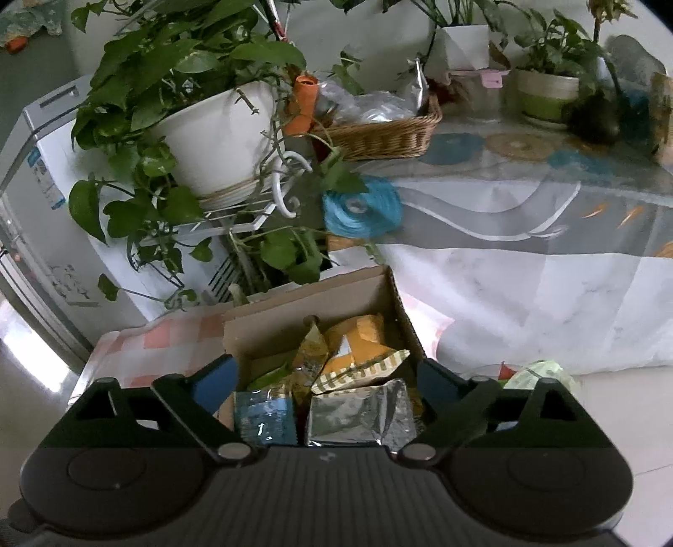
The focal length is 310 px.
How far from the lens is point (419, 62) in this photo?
1.215ft

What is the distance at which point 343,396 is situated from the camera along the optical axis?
23.7cm

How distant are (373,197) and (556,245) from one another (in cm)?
25.8

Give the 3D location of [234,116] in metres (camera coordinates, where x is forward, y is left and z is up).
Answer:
(0.326, 0.112, 0.206)

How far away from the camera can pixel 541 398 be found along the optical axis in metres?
0.068

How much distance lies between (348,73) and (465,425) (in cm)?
56.0

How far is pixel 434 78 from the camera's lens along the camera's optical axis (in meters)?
0.459

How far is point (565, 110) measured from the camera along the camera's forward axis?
1.175 ft

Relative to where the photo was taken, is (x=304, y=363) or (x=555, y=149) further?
(x=555, y=149)

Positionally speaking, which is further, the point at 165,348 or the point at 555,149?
the point at 165,348

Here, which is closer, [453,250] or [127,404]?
[127,404]

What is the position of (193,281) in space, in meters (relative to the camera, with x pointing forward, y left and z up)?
(0.619, 0.282, 0.012)

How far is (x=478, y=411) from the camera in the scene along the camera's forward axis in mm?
70

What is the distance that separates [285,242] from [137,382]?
322 millimetres

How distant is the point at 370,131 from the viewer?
15.11 inches

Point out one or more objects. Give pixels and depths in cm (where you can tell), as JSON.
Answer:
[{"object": "tiled floor", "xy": [623, 412]}, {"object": "large white pot", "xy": [219, 139], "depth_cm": 33.3}]

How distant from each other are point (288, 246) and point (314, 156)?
18.2 cm

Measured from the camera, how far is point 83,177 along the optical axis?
0.357 meters
